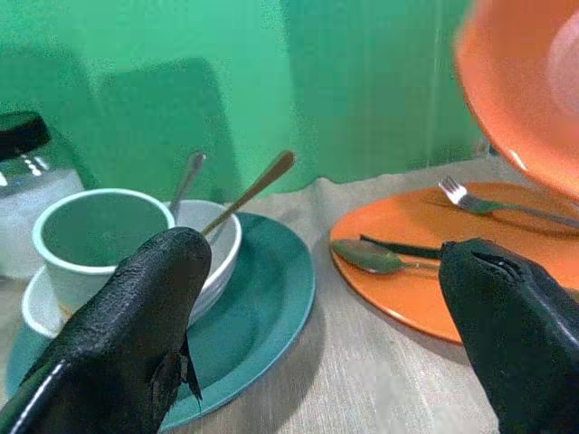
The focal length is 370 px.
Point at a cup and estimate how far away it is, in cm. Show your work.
Position in the image: (93, 228)
Edge pixels: (47, 272), (138, 192)
Span in pixels = sqrt((138 - 47)**2 + (272 - 192)**2) = 121 px
Real span ~ 7.4 cm
Depth = focal length * real span / span in pixels = 370 * 7.4 / 121 = 22.6 cm
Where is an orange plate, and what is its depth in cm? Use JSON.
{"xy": [421, 217], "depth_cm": 35.1}
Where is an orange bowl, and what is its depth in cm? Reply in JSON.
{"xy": [507, 71], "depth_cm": 25.0}
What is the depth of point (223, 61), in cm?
37.7
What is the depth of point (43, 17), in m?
0.341
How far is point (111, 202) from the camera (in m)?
0.250
